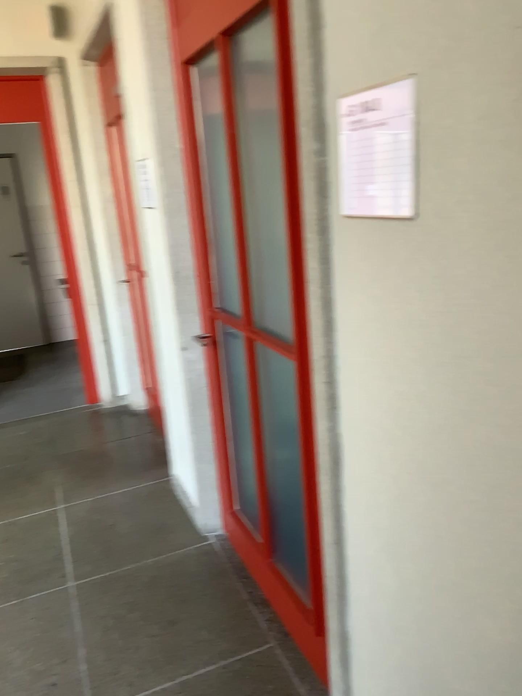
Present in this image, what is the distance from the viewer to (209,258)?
2.34 metres

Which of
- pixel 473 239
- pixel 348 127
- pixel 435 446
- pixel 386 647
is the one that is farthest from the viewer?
pixel 386 647

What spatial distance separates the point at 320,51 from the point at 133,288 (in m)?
3.23

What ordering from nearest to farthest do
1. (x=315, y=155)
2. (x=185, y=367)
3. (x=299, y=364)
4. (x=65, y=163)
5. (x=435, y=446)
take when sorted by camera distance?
(x=435, y=446), (x=315, y=155), (x=299, y=364), (x=185, y=367), (x=65, y=163)

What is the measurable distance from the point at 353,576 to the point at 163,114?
1915mm

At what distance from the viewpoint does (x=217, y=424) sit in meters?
2.52

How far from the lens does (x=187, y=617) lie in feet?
7.15

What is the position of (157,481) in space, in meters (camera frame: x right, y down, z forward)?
(-0.57, 0.79, 3.23)

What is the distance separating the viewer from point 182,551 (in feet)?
8.43

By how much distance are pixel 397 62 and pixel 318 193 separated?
0.30m

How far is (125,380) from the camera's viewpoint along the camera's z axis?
4.47 metres

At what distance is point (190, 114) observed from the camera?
2107mm

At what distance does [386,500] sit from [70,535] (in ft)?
6.75

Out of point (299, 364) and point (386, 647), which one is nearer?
point (386, 647)

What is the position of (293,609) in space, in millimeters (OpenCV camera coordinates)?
(119, 947, 2031)

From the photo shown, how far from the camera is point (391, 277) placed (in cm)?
102

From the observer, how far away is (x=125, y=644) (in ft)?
6.80

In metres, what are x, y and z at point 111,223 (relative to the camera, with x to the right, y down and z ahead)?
(-1.05, -0.83, 4.06)

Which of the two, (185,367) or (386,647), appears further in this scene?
(185,367)

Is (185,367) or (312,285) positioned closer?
(312,285)

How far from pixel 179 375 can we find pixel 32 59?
251cm

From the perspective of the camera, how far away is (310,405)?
158 centimetres

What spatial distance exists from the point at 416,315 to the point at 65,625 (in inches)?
76.3
